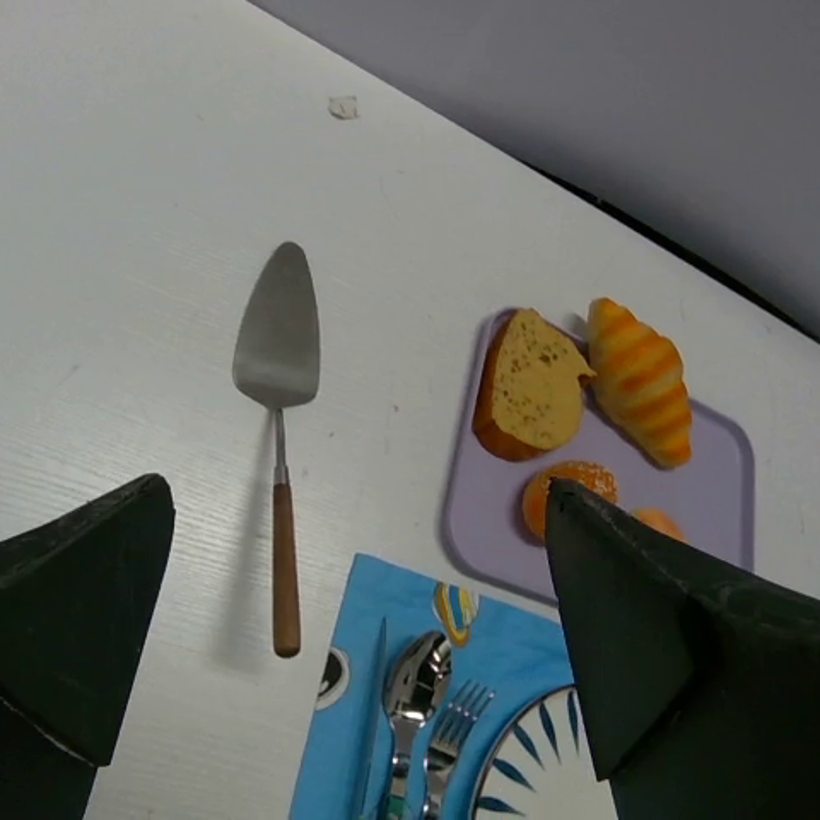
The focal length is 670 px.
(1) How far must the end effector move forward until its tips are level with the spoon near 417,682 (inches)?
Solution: 2.1 inches along the approach axis.
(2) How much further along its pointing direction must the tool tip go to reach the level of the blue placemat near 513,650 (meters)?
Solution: Roughly 0.090 meters ahead of the tips.
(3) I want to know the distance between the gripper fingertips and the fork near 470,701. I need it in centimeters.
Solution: Approximately 34.6 centimeters.
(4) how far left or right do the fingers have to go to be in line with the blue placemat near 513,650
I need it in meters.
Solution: It's 0.098 meters right.
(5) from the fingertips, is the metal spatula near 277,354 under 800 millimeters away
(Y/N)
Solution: Y
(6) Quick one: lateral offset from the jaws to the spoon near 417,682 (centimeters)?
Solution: 2.8 centimeters right to line up with the spoon near 417,682.
